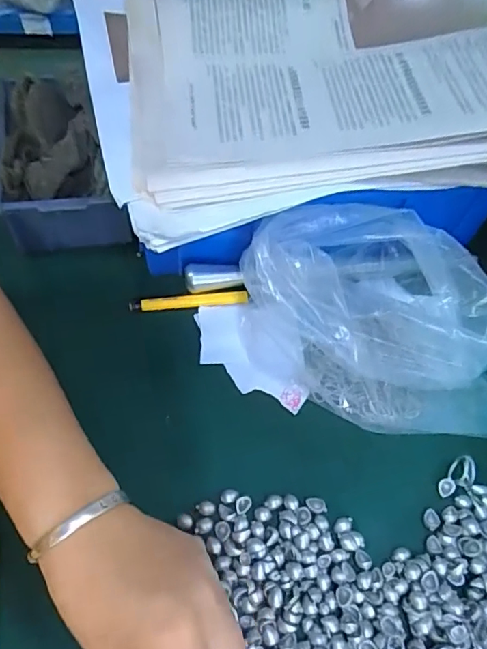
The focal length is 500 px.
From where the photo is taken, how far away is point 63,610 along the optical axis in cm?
21.6

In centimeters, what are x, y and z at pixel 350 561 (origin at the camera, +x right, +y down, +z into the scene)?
(6.7, 14.9, 29.6)

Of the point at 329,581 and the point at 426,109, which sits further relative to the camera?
the point at 426,109

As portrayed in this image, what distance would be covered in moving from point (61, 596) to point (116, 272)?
0.25 metres

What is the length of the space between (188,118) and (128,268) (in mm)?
121

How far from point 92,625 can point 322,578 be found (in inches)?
5.60

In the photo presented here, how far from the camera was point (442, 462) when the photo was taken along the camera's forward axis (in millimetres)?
341

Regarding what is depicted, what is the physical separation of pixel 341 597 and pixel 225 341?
19.1 centimetres

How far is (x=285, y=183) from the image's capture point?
31.8cm

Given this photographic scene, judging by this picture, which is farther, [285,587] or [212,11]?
[212,11]

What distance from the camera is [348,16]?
400mm

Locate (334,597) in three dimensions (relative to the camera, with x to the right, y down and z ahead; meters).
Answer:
(0.055, 0.165, 0.282)

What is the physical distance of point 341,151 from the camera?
12.85 inches

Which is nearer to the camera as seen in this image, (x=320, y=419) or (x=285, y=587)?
(x=285, y=587)

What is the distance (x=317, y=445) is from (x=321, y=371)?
5.6 centimetres

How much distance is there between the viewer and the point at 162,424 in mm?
341

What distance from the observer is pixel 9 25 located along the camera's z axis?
190.5 cm

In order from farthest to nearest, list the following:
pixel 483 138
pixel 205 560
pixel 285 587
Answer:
pixel 483 138 → pixel 285 587 → pixel 205 560

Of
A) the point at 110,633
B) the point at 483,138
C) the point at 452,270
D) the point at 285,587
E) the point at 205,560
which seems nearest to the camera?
the point at 110,633

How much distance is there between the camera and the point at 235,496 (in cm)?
31.3

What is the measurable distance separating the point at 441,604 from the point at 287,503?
0.11 meters

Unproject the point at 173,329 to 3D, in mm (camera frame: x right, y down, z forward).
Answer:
(-53, 7, 383)

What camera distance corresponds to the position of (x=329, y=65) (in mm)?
374
